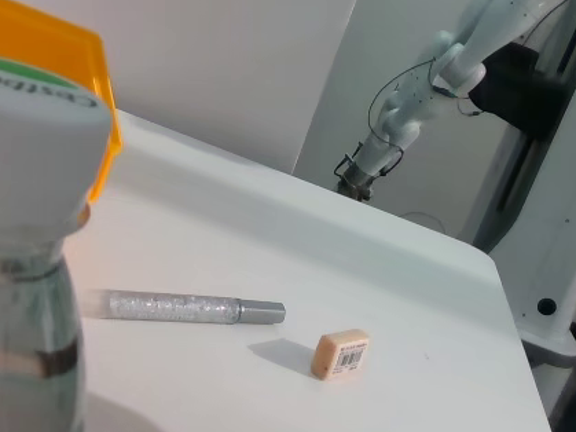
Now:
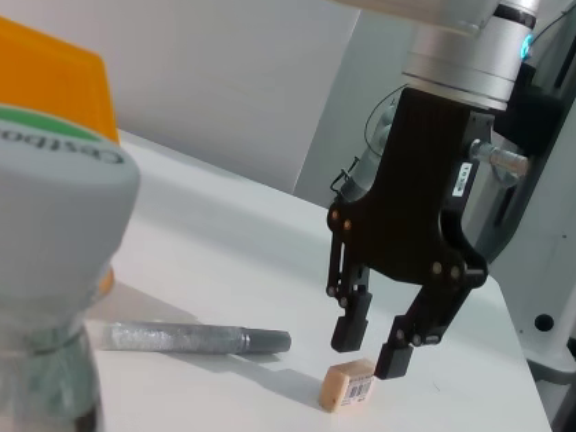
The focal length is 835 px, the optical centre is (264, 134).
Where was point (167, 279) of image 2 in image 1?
[165, 254]
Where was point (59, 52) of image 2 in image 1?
[58, 31]
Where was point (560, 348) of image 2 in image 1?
[562, 332]
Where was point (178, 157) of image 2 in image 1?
[178, 138]
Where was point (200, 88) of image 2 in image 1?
[200, 70]
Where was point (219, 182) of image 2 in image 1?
[219, 162]
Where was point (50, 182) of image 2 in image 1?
[25, 119]
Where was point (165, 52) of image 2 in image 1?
[166, 35]
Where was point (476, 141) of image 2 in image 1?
moved
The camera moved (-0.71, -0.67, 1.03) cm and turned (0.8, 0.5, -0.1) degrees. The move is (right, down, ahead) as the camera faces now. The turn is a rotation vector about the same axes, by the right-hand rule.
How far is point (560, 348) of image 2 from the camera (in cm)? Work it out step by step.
Match in image 1: (562, 332)
Lens distortion: small
With the camera's turn undone = (562, 332) rotated by (-0.8, -0.5, 0.1) degrees = (554, 344)
Shift in x = 554 - 560 = -6 px, too small to triangulate
Estimated depth ≈ 199.0 cm
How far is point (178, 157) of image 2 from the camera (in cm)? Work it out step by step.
Match in image 1: (178, 138)
Lens distortion: small
With the camera's turn undone = (178, 138) rotated by (-0.8, -0.5, 0.1) degrees = (171, 150)
Shift in x = 171 - 178 = -7 px, too small to triangulate
Estimated depth ≈ 78.6 cm
